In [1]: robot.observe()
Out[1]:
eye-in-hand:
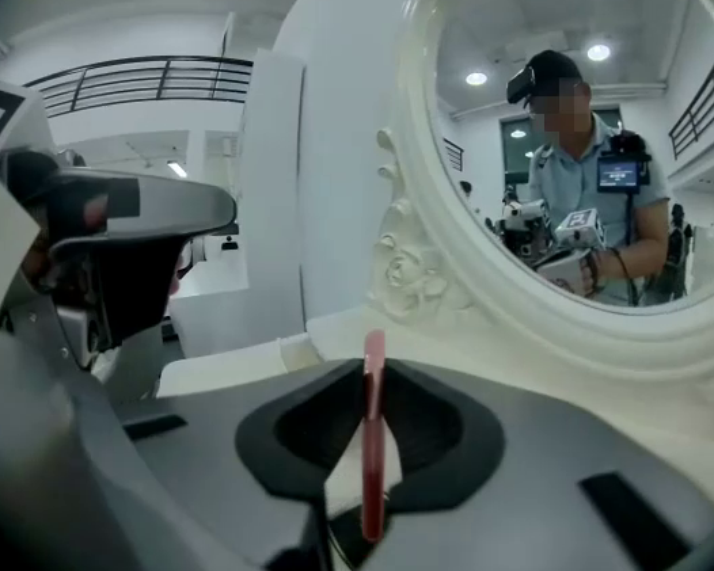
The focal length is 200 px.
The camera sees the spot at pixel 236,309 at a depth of 80.7 cm.
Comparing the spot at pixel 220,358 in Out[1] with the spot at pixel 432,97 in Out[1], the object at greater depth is the spot at pixel 220,358 in Out[1].
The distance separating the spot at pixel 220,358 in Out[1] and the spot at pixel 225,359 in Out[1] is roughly 1.5 cm.
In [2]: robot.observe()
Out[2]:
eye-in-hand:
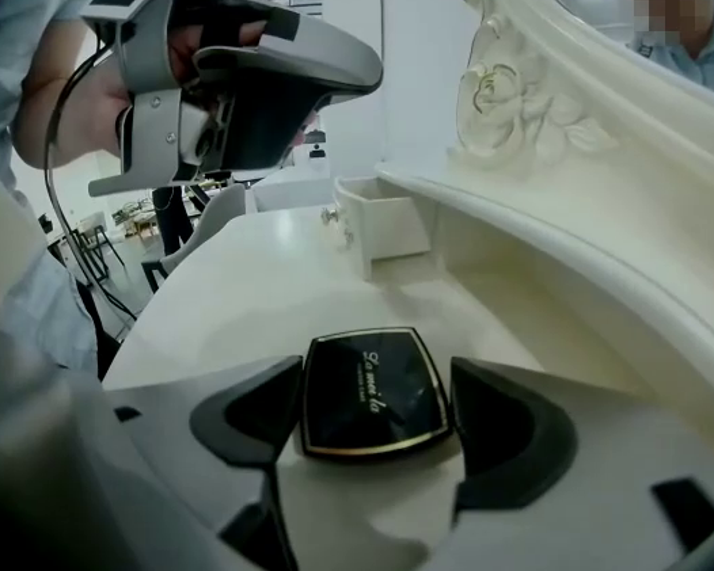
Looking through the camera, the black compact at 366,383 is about 10.2 cm away.
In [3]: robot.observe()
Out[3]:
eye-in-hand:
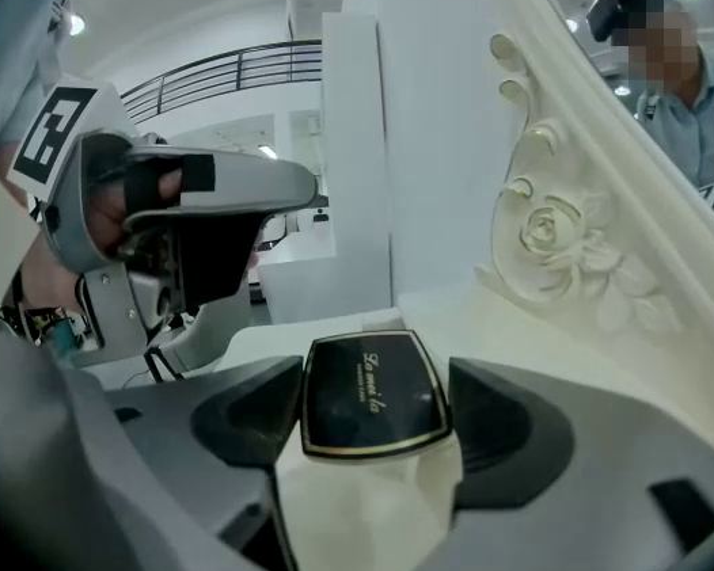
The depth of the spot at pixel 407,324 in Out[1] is 30.3 cm.
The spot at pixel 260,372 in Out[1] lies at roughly 33.2 cm from the camera.
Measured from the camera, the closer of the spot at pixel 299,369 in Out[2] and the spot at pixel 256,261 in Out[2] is the spot at pixel 299,369 in Out[2].
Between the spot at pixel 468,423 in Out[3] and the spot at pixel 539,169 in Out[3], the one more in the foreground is the spot at pixel 468,423 in Out[3].
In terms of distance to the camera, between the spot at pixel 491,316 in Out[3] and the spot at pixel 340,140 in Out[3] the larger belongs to the spot at pixel 340,140 in Out[3].
